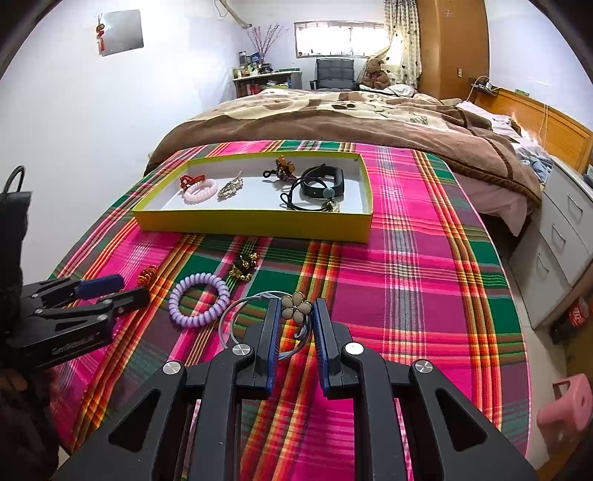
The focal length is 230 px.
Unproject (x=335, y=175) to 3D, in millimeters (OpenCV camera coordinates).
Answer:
(52, -91, 272)

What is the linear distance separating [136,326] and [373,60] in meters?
2.97

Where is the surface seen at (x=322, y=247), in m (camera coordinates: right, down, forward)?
(0.026, -0.001, 0.208)

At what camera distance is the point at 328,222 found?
19.8 centimetres

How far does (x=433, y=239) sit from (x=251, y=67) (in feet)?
9.98

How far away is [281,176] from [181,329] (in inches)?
8.81

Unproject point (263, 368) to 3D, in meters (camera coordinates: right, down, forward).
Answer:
(-0.011, 0.041, 0.070)

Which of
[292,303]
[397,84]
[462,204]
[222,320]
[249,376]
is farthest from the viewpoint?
[397,84]

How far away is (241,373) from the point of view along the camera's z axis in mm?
68

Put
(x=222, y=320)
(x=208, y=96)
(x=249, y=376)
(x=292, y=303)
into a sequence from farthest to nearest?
(x=208, y=96) > (x=222, y=320) > (x=292, y=303) > (x=249, y=376)

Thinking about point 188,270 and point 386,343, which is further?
point 188,270

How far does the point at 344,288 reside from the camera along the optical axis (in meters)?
0.17

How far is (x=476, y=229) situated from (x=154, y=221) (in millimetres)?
386

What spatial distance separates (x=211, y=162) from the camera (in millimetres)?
334

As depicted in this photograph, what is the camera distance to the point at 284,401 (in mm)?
116

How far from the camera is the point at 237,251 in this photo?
0.21 m

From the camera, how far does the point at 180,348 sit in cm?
14.4

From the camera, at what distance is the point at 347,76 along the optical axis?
6.752 ft

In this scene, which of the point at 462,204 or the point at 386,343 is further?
the point at 462,204

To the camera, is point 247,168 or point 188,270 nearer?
point 188,270

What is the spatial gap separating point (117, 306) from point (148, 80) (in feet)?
6.21

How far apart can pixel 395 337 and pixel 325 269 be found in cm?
8.0

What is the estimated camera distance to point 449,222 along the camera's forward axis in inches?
8.75
